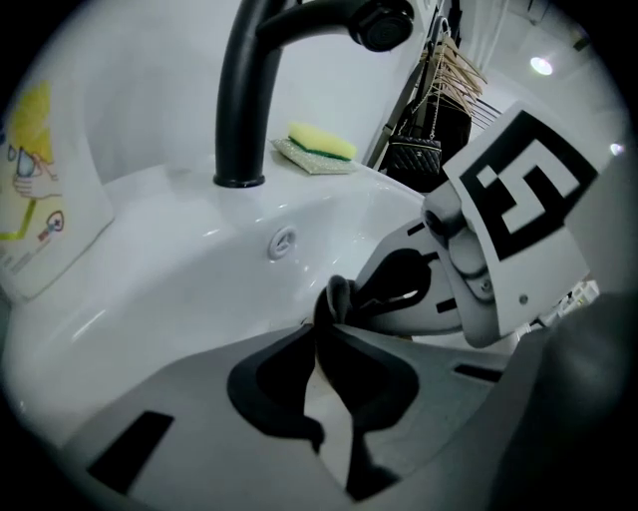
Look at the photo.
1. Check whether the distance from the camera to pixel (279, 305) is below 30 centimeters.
Yes.
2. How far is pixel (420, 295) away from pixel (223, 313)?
It's about 14.5 centimeters.
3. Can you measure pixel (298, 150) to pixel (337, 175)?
roughly 7.0 centimeters
